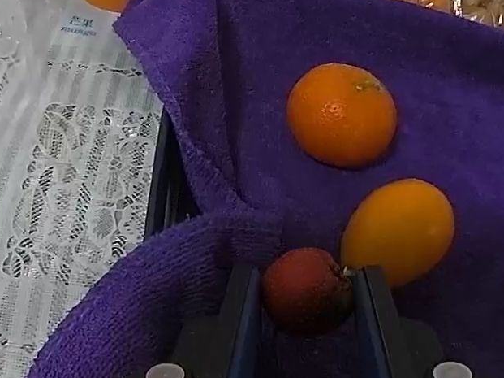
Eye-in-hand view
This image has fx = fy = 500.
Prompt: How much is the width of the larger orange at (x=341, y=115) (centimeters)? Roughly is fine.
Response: Around 4 cm across.

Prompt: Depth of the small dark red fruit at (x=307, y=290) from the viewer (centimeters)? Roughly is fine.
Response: About 11 cm from the camera.

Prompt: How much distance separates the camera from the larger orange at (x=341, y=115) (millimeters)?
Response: Around 176 mm.

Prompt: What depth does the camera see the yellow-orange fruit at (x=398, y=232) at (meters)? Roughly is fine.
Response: 0.15 m.

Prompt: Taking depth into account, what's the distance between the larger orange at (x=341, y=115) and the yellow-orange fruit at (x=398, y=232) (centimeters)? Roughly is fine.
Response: Close to 5 cm.

